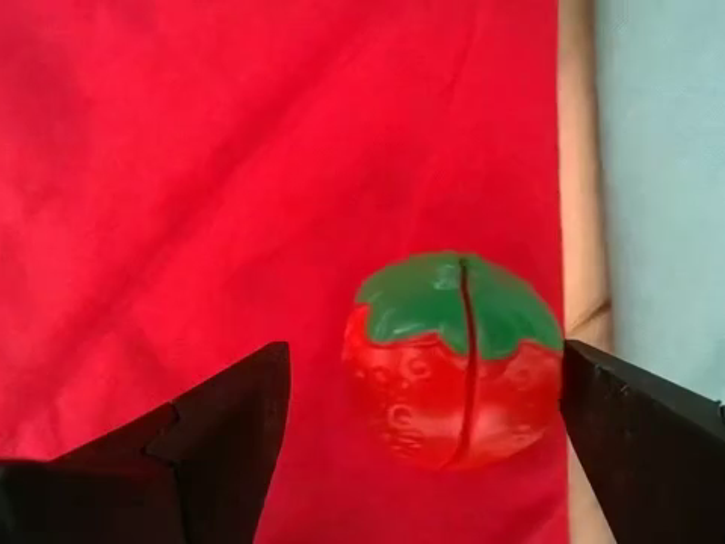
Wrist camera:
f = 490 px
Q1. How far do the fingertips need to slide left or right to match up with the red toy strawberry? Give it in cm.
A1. right by 0.5 centimeters

